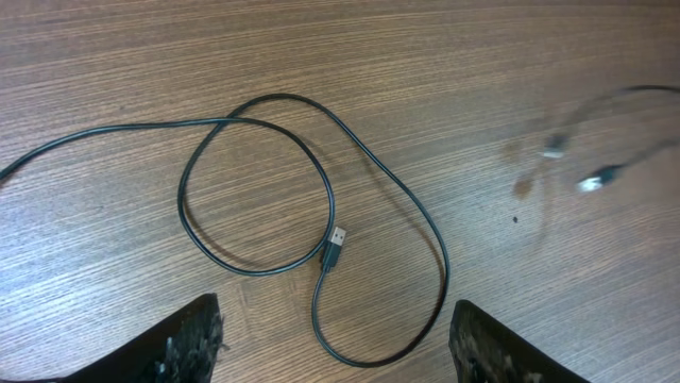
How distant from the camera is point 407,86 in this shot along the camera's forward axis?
0.998 ft

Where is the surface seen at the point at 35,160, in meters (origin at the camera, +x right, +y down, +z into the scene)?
(-0.198, -0.021, 0.222)

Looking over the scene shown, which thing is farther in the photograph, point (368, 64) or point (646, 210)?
point (646, 210)

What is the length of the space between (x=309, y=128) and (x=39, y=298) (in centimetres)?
21.0

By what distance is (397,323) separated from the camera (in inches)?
10.76

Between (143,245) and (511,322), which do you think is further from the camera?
(511,322)

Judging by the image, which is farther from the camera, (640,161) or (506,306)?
(640,161)

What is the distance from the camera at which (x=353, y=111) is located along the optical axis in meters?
0.29

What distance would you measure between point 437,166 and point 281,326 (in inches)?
7.19

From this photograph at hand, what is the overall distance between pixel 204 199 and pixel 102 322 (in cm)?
10.1

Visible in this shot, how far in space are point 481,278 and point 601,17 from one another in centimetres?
33.4

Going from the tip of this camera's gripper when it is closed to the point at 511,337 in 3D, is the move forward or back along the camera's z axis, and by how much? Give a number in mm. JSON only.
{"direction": "back", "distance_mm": 25}

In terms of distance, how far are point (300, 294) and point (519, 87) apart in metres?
0.29

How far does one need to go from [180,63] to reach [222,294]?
0.17 meters

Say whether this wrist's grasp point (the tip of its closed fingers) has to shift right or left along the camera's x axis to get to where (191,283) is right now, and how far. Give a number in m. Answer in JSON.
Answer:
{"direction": "left", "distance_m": 0.102}

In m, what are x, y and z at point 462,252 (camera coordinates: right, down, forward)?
(0.106, 0.052, 0.298)

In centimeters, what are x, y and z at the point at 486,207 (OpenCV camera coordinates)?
(13.1, 1.4, 31.0)

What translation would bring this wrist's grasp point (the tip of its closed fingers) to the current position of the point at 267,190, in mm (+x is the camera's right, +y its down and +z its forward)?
(-54, -35, 164)

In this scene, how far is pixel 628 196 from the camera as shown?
36.0 centimetres

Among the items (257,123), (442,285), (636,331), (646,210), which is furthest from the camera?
(646,210)

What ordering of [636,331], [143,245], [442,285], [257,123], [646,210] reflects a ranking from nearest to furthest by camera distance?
1. [143,245]
2. [257,123]
3. [442,285]
4. [636,331]
5. [646,210]

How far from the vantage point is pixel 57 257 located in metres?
0.22

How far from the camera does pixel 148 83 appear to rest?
247 mm

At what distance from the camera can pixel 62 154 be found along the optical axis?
0.23 metres

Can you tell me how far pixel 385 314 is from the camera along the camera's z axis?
0.27m

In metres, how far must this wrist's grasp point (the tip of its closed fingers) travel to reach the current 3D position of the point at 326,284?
0.17

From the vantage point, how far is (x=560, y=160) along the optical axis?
13.44 inches
